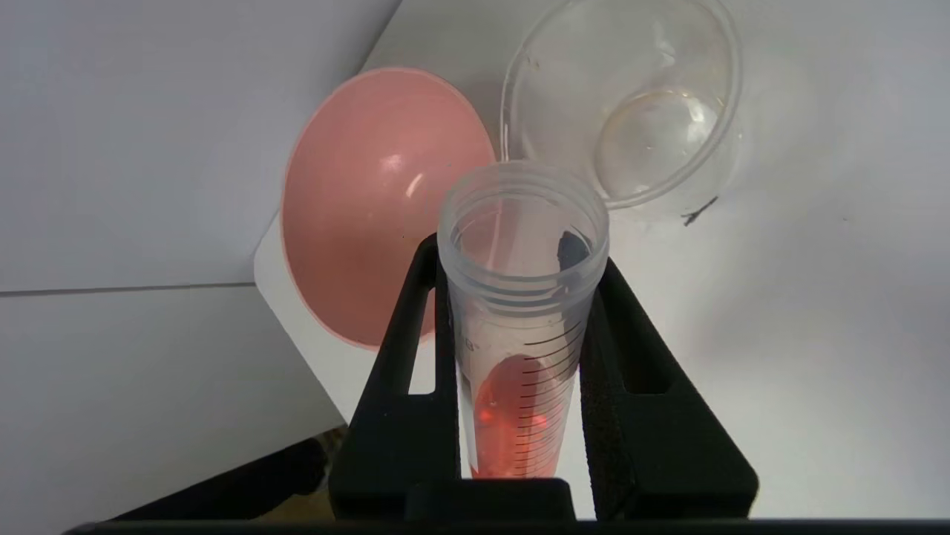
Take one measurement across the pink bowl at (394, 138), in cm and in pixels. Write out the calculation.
Real size ≈ 14.8 cm
Opposite edges: (303, 299), (440, 79)
Size in the image = √((440 − 303)² + (299 − 79)²) = 259 px
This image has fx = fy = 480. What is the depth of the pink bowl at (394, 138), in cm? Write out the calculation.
Depth = focal length × real size / size in the image = 480 × 14.8 / 259 = 27.4 cm
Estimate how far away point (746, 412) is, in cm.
23.7
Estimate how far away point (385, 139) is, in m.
0.300
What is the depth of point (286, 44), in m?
0.305
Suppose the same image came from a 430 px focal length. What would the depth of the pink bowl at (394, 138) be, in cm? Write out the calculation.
Depth = focal length × real size / size in the image = 430 × 14.8 / 259 = 24.6 cm
